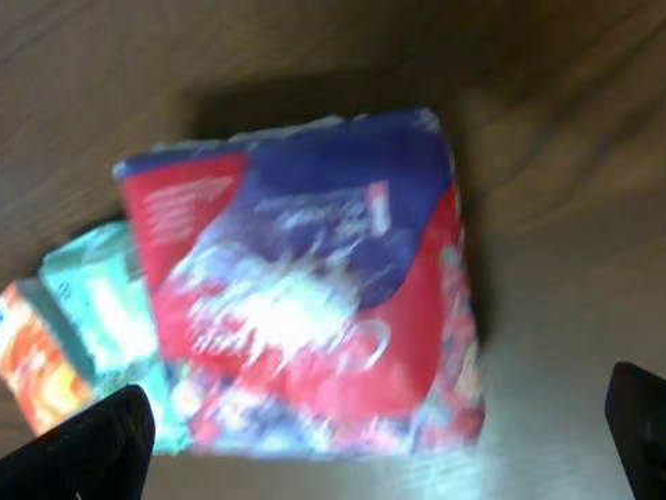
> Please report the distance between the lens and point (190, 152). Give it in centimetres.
Roughly 17.1 centimetres.
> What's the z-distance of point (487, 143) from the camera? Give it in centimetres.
Somewhere near 18.7 centimetres.
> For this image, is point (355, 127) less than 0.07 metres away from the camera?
no
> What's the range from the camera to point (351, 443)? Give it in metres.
Depth: 0.166 metres.
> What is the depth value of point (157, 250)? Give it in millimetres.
Looks like 174 millimetres.
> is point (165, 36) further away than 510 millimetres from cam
no
